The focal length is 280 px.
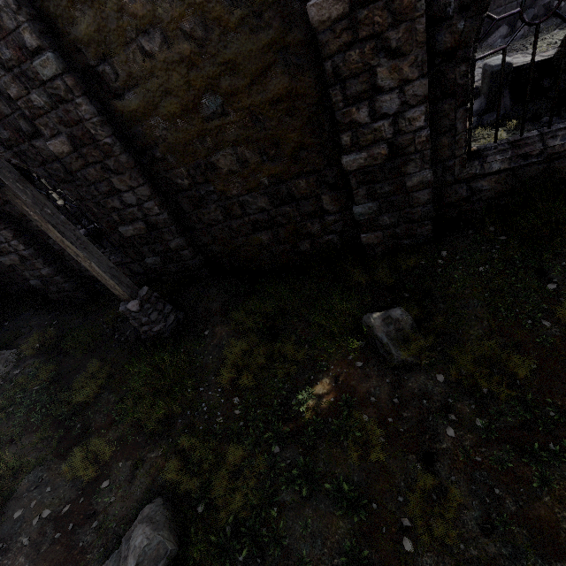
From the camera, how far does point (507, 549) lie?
116 inches

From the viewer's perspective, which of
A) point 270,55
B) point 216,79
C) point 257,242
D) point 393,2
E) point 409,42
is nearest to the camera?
point 393,2

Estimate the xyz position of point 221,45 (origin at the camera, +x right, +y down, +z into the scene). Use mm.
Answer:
(-928, -3586, 4273)

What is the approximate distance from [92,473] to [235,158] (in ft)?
19.8

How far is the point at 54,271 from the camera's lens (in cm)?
832

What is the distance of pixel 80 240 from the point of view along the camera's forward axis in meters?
5.11

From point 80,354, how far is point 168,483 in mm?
4851

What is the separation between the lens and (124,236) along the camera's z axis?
732 cm

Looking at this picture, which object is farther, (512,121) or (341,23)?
(512,121)

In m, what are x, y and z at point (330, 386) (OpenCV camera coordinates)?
(0.79, 1.74, 4.75)

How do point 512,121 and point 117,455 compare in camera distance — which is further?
point 512,121

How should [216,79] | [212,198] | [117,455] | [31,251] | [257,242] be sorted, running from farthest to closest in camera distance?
[31,251] > [257,242] > [212,198] > [117,455] > [216,79]

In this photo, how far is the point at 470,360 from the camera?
4.09m

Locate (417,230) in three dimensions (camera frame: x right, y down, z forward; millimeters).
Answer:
(2629, -1026, 5516)

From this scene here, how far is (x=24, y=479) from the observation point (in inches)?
188

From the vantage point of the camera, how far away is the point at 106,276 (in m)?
5.45

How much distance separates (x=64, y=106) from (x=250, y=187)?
11.4 ft

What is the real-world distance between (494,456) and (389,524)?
1520 millimetres

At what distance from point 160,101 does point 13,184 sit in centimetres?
268

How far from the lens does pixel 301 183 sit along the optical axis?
5.60 metres

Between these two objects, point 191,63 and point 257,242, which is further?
point 257,242

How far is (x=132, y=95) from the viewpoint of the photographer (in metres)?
4.96

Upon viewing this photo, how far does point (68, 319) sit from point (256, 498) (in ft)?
26.2
